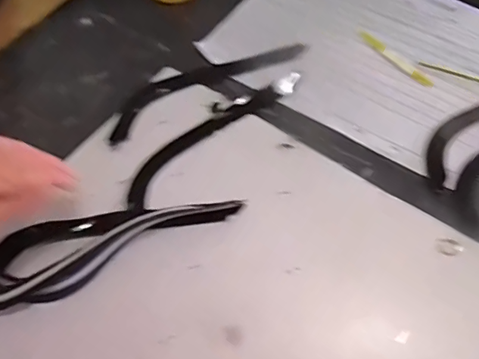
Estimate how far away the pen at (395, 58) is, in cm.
42.1
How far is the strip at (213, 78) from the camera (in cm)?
42.1
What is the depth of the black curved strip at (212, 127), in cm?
39.7
